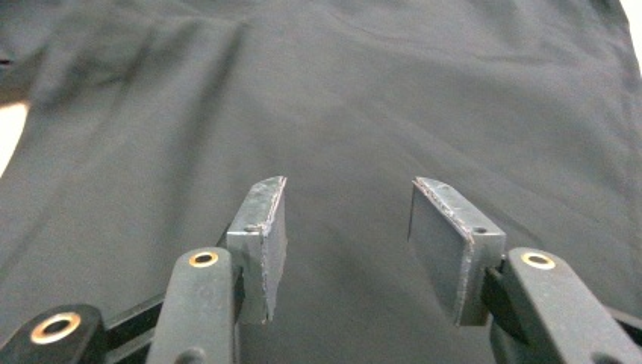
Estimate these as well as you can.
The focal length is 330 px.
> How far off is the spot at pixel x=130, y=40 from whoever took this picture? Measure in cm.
20.1
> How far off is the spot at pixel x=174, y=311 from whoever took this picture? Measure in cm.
5.2
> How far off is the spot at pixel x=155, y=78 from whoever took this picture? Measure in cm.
18.6
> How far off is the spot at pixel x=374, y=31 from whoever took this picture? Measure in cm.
21.7
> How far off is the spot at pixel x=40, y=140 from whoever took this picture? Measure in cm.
15.9
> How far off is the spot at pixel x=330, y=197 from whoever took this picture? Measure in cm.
15.7
